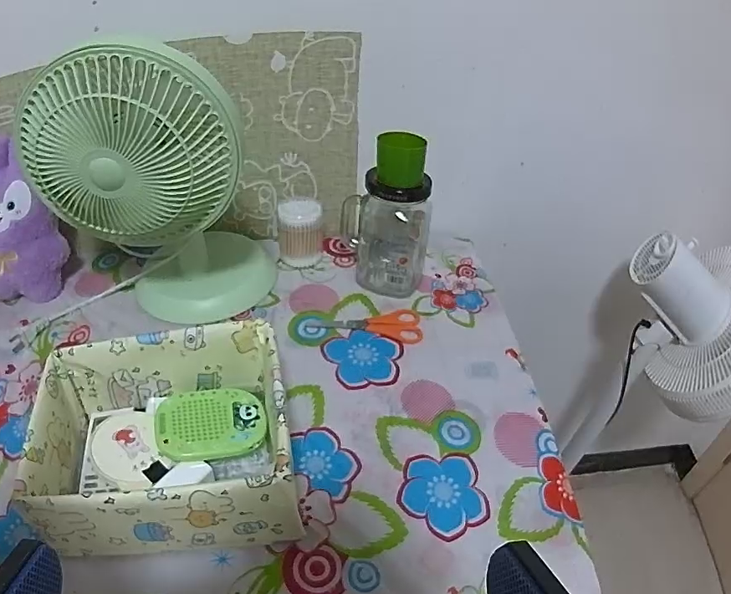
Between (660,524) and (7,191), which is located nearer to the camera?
(7,191)

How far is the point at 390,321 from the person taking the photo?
584 millimetres

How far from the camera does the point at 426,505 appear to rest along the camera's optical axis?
403 millimetres

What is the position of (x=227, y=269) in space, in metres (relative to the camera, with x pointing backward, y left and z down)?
(-0.606, 0.165, -0.035)

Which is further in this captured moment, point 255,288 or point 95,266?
point 95,266

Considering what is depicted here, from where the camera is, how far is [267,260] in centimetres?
63.3

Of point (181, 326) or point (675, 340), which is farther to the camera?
point (675, 340)

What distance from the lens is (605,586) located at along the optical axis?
1.04 m

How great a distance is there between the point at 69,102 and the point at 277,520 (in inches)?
14.41

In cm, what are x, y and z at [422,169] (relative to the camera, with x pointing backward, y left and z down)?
(-53.1, -6.3, -13.5)

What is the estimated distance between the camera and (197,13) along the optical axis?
0.51 m

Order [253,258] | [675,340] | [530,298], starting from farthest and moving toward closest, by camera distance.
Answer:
[530,298]
[675,340]
[253,258]

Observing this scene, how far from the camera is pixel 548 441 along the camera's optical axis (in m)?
0.47

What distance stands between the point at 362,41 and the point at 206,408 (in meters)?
0.45

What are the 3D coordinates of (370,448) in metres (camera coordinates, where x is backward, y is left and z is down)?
(-0.446, -0.006, 0.134)

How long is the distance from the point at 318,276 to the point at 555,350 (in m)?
0.53

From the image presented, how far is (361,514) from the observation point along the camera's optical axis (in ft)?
1.29

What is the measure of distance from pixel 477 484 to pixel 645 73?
2.020ft

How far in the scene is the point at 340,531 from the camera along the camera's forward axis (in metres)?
0.38

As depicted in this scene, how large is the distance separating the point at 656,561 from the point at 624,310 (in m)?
0.74

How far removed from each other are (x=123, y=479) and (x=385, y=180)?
0.39 meters

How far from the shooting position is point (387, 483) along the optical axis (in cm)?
41.8

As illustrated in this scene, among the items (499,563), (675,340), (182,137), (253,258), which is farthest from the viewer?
(675,340)
